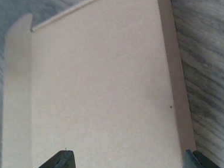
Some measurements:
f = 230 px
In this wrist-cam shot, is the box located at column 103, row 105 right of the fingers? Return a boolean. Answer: False
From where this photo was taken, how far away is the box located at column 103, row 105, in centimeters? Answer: Close to 16.4 centimeters.
